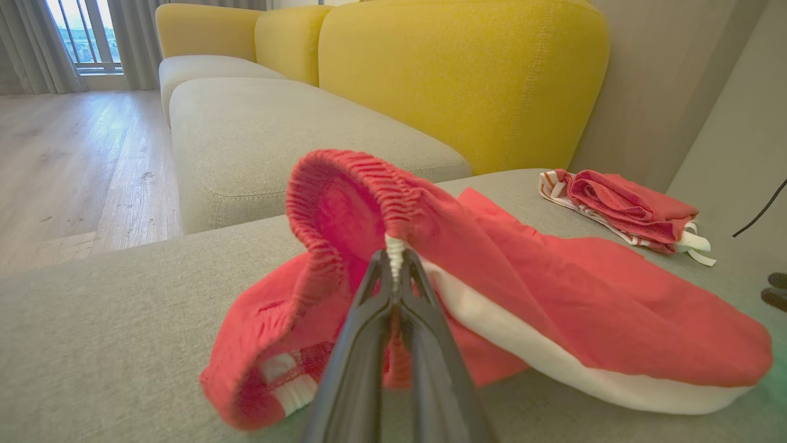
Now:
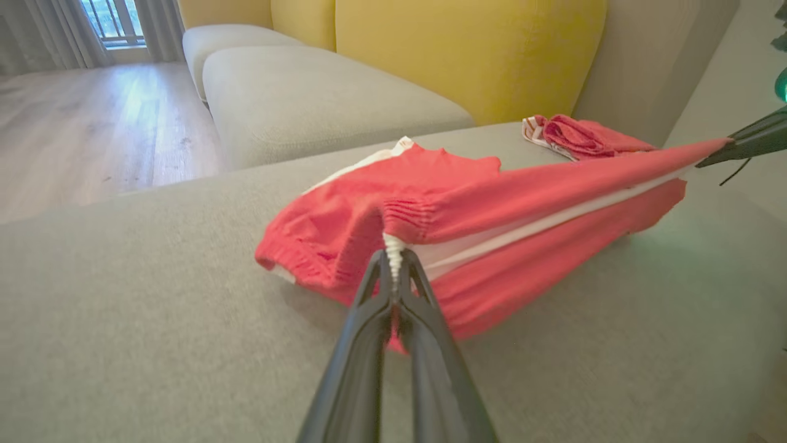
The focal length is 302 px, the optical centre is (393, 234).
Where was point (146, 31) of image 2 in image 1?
[124, 59]
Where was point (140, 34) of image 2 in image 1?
[118, 62]
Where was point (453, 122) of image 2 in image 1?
[446, 168]
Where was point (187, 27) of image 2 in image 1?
[165, 56]
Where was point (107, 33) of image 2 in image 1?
[82, 60]
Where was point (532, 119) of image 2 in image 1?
[552, 174]
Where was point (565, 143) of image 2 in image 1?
[601, 208]
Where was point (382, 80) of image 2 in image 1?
[366, 117]
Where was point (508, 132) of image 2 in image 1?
[517, 186]
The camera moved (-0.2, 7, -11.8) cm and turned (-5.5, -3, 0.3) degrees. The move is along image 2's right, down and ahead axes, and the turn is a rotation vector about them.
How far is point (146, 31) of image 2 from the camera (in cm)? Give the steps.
In image 1: (124, 59)
Lens distortion: too large to triangulate
Depth by eye ≈ 250.7 cm
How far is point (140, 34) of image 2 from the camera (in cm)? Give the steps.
In image 1: (118, 62)
Lens distortion: too large to triangulate
Depth by eye ≈ 258.7 cm
